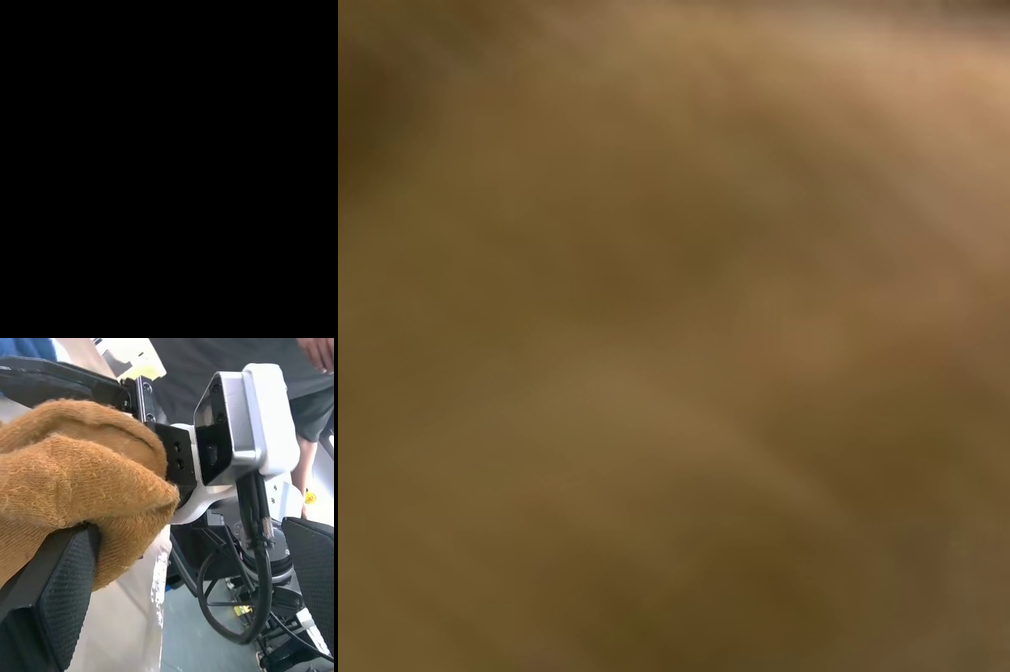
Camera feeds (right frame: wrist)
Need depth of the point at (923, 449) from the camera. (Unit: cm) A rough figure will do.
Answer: 5cm.
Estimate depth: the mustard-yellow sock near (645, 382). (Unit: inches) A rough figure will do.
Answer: 2in.
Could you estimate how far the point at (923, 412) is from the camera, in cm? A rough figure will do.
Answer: 5cm.
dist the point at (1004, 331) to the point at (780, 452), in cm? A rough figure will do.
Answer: 1cm.
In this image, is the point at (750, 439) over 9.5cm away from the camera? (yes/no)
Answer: No.
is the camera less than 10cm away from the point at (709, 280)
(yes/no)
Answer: Yes.
